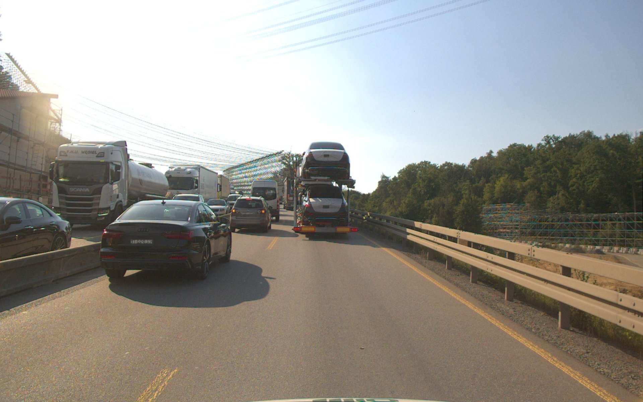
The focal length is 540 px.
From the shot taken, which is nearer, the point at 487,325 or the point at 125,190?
the point at 487,325

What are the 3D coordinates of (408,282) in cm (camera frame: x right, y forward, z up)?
(155, 1025, -154)

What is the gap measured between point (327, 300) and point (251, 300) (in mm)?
1153

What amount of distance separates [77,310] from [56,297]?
116 centimetres

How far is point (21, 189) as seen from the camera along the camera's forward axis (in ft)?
120

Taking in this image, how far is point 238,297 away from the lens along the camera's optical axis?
8.46 metres

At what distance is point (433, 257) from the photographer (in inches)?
604

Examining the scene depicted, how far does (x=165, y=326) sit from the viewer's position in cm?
652

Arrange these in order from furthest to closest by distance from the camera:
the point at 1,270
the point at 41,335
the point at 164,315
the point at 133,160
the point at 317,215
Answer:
the point at 133,160 → the point at 317,215 → the point at 1,270 → the point at 164,315 → the point at 41,335

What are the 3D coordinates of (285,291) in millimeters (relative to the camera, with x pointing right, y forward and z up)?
(-701, 9113, -1504)

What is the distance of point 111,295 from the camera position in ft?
27.7

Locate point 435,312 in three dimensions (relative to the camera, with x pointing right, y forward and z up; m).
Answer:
(1.51, 7.55, -1.52)

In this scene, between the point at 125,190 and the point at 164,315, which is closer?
the point at 164,315

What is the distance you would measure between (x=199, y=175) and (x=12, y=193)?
14.2 metres

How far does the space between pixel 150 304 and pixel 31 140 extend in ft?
116

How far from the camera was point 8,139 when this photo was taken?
118ft

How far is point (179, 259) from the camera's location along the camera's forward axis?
30.2 feet

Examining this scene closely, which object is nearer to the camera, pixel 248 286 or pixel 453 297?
pixel 453 297

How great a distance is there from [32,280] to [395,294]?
19.7 feet

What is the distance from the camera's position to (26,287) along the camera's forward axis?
28.3 ft

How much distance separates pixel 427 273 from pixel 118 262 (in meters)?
6.17

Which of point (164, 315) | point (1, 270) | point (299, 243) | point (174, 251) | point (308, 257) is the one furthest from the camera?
point (299, 243)

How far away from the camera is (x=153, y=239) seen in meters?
9.25
